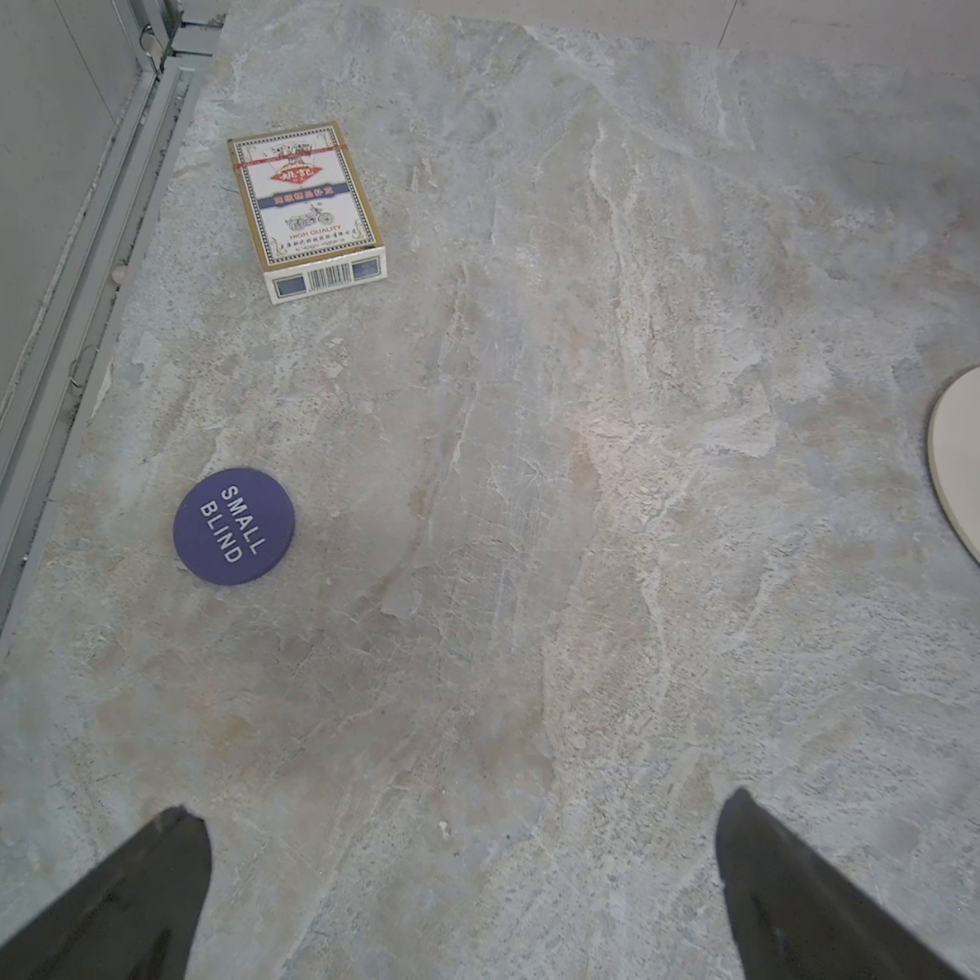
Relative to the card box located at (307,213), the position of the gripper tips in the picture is lower.
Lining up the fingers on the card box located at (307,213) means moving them 0.078 m left and 0.089 m up.
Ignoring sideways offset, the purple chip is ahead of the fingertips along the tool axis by 0.133 m.
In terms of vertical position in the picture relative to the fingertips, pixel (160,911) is further down.
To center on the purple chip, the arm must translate left.
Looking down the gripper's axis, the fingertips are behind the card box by 0.238 m.
